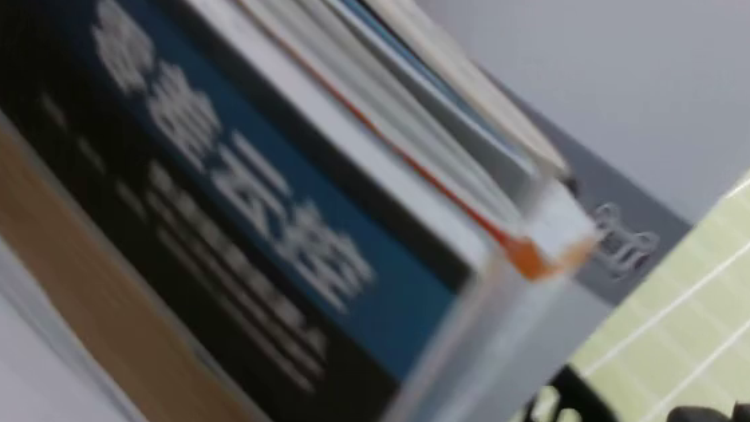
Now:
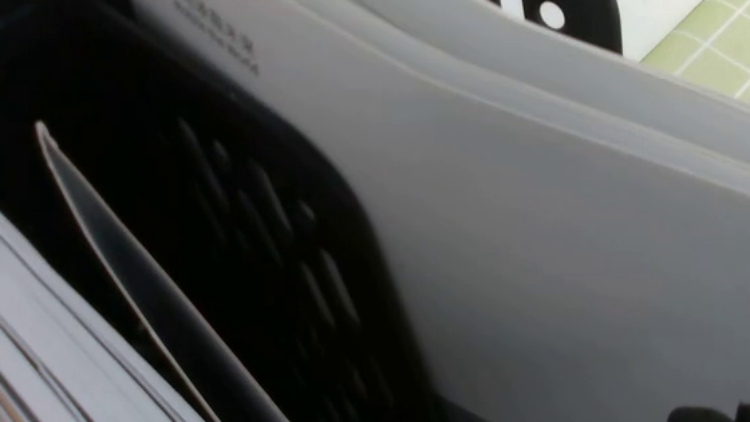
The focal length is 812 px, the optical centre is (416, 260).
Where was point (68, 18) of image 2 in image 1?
out of view
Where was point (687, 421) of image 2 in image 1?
on the gripper
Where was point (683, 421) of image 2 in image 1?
on the gripper
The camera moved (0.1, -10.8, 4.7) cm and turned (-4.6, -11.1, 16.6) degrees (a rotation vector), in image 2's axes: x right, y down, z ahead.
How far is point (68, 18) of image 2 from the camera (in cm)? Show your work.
Match in image 1: out of view, so can't triangulate
Depth: about 20.1 cm
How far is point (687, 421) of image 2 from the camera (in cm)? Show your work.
Match in image 1: it moves with the camera, so can't triangulate
Depth: about 10.9 cm
